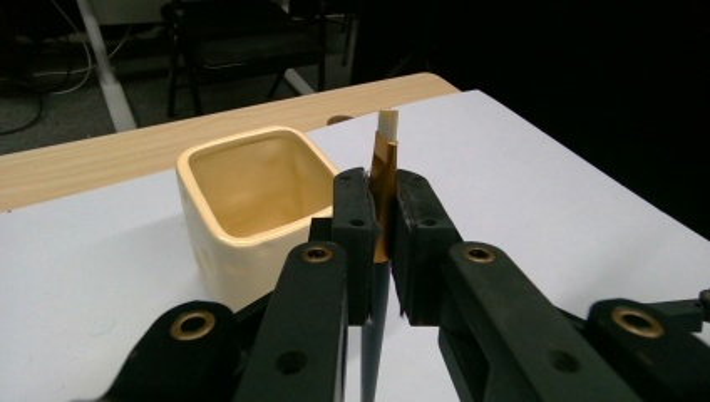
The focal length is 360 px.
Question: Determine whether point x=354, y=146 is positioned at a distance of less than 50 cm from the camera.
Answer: yep

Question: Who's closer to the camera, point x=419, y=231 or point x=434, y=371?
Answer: Point x=419, y=231 is nearer.

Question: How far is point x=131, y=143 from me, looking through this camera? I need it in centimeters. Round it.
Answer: Maybe 39 cm.

